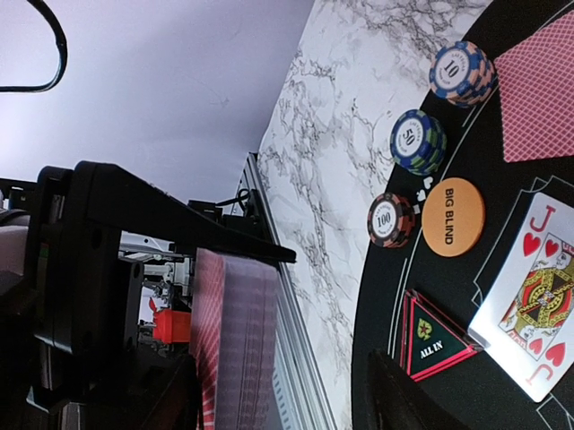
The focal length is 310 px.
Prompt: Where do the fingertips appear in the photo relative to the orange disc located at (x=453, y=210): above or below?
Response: below

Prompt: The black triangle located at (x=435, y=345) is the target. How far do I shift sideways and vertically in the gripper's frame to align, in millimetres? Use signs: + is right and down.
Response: 95, 57

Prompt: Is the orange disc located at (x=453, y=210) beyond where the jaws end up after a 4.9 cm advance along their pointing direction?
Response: yes

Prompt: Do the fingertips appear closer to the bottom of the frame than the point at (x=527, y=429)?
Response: no

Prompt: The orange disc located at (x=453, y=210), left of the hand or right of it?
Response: right

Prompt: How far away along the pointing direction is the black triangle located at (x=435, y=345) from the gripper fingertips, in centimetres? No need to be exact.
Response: 5

